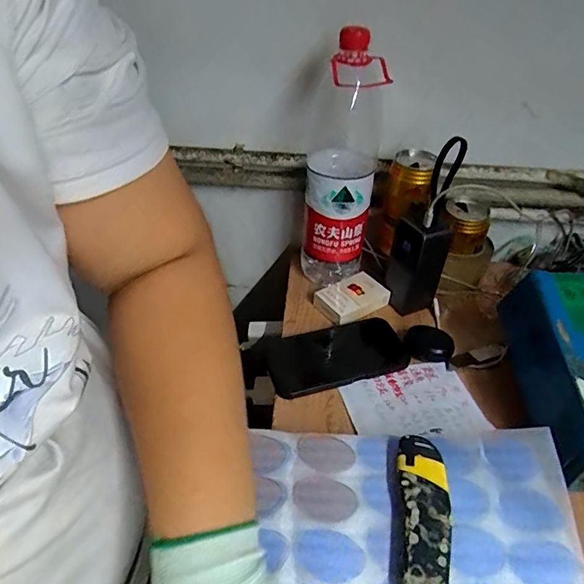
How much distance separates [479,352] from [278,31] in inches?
18.68

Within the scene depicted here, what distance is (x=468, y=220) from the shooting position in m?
0.633

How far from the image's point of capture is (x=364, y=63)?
49.1cm

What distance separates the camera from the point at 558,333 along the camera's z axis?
0.433 metres

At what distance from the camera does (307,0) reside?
1.799 ft

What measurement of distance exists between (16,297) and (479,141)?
921 millimetres

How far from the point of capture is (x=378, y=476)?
391 mm

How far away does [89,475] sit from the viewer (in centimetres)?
28.6

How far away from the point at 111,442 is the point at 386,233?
456 millimetres

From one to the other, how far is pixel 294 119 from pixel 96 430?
456 millimetres

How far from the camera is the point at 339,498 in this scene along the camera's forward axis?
0.374 metres

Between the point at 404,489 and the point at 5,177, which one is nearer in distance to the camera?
the point at 5,177

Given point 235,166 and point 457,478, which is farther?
point 235,166

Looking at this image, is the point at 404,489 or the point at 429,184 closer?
the point at 404,489

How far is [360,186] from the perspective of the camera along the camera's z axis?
0.569m

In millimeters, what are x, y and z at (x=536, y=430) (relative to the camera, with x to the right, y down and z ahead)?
(196, 111, 370)

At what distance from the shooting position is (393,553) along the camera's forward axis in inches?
13.65

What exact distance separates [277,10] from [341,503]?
55.2 cm

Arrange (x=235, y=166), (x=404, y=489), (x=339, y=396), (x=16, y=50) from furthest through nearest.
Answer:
(x=235, y=166)
(x=339, y=396)
(x=404, y=489)
(x=16, y=50)

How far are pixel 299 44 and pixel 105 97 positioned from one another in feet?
1.317

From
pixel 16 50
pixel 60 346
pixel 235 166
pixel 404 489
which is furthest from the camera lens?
pixel 235 166

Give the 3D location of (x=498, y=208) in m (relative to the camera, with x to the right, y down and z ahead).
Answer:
(0.309, -0.125, 0.689)

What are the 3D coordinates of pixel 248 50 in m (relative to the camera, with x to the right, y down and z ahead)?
(-0.057, -0.317, 0.606)
